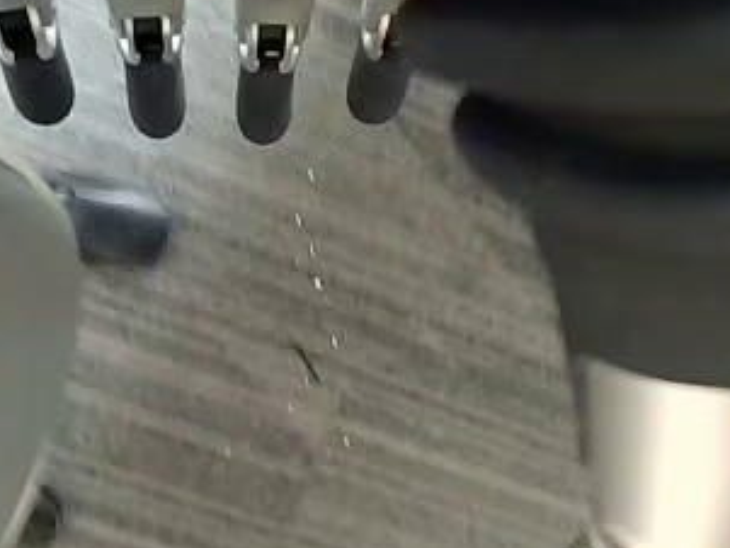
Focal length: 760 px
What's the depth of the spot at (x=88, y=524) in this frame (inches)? Approx. 23.9 in.
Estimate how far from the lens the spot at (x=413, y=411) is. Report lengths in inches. Approx. 25.8 in.
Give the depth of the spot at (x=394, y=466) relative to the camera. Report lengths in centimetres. Approx. 65.7 cm.
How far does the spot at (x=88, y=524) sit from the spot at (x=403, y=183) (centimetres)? Approx. 39.2 cm.
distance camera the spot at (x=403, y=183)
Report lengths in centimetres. Approx. 63.7 cm.
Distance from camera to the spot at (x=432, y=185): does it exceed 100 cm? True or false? False.
